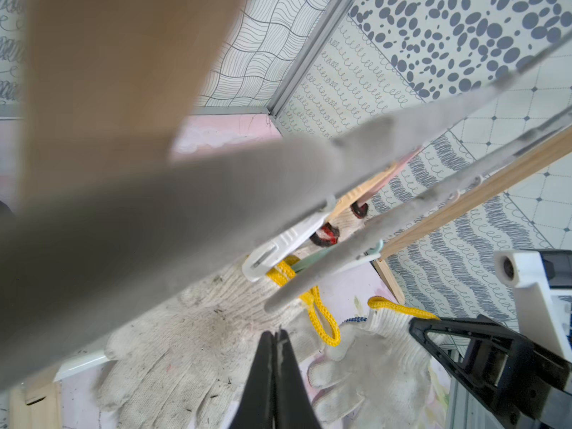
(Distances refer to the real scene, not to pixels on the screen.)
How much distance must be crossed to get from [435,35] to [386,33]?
91 mm

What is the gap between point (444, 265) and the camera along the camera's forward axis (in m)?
0.554

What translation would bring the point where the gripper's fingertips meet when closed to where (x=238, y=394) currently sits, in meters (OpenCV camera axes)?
(-0.049, 0.138, 0.173)

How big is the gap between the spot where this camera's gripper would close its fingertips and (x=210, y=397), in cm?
21.7

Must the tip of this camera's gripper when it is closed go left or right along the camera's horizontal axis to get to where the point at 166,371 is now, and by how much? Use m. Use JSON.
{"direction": "left", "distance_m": 0.117}

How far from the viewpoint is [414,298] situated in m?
0.618

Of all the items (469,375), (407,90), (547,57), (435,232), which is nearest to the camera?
(469,375)

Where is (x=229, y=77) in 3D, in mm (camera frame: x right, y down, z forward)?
(-121, -275, 501)

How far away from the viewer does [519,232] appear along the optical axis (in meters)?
0.459

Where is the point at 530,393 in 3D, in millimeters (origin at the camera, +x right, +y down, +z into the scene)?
(193, 133, 205)

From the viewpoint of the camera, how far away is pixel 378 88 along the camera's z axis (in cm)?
52.9

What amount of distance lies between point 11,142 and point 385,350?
49.0 cm

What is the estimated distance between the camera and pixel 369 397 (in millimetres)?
290

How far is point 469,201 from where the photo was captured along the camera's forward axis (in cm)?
43.0

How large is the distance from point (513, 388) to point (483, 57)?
1.508ft

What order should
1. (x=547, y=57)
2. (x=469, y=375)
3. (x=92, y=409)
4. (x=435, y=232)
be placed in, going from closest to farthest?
(x=92, y=409) < (x=469, y=375) < (x=547, y=57) < (x=435, y=232)

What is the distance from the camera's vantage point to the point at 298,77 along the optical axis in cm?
62.1

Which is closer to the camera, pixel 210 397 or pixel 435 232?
pixel 210 397

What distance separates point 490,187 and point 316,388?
15.52 inches

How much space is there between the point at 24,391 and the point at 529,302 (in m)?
0.438

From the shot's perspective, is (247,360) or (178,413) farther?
(247,360)

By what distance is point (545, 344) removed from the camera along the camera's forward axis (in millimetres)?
223

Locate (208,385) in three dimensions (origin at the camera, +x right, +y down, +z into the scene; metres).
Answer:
(-0.083, 0.169, 0.254)

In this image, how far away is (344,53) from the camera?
21.74 inches

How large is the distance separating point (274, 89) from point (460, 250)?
0.565 meters

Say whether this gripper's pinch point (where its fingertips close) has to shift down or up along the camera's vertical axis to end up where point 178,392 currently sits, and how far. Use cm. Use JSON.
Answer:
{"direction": "down", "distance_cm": 11.9}

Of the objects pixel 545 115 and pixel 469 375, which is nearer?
pixel 469 375
